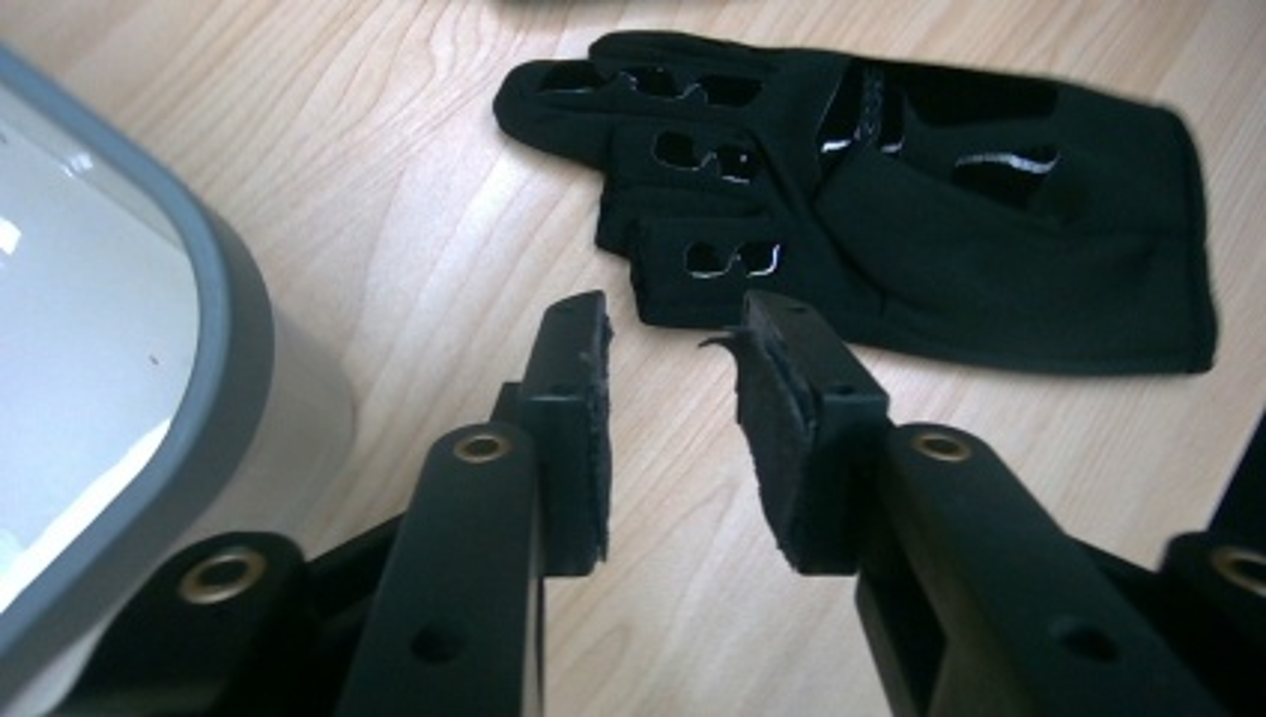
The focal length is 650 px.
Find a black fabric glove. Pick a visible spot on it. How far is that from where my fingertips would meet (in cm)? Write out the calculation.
Where the fingertips would meet: at (661, 330), depth ≈ 10.8 cm
Black fabric glove: at (965, 204), depth ≈ 19.3 cm
Ahead = object depth - fingertip depth = 19.3 - 10.8 = 8.5 cm
Right of the fingertips ≈ 9.5 cm
Down from the fingertips ≈ -4.2 cm
Distance = √(ahead² + right² + down²) = √(8.5² + 9.5² + (-4.2)²) = 13.4 cm
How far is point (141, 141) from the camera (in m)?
0.19
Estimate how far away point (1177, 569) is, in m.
0.06
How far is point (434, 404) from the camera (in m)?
0.18
